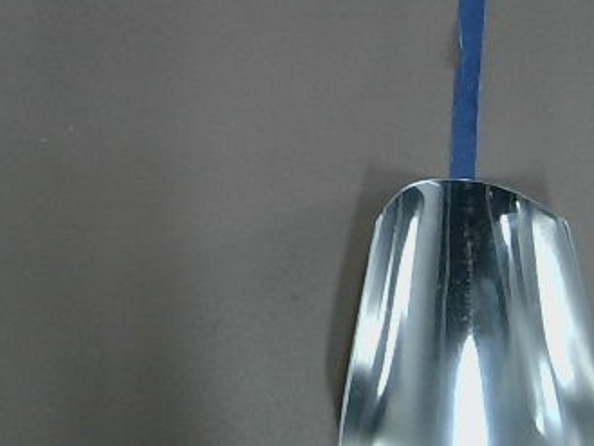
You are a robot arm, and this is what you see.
Q: Give the depth of point column 199, row 399 relative to the camera. A rough figure will do.
A: 13 inches
Q: What distance is the metal scoop seen at column 473, row 403 from the camera at? A rough figure will do.
A: 12 inches
Q: Is the separation between point column 564, row 374 and the camera under 9 inches?
A: no
Q: What depth would a depth sensor at the camera report for point column 55, row 38? A rough figure will do.
A: 12 inches
Q: How far off is point column 307, row 372 from whoever took this picture? A rough figure will do.
A: 13 inches
Q: How much distance separates the camera from point column 551, row 35? A rough figure will do.
A: 13 inches
